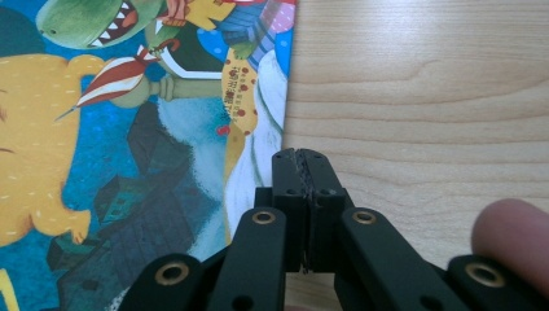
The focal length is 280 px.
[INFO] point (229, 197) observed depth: 11 centimeters
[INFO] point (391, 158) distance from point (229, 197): 7 centimeters
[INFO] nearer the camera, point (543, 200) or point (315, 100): point (543, 200)
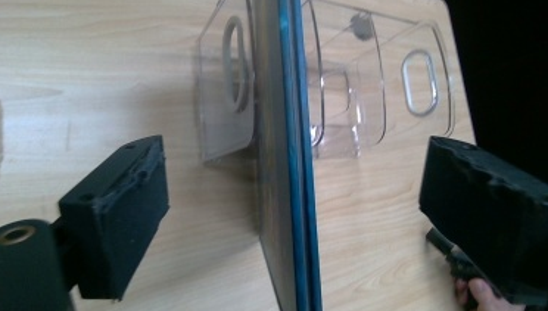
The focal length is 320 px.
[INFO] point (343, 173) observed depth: 46 centimeters
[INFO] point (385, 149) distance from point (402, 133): 5 centimeters
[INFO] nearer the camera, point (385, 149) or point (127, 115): point (127, 115)
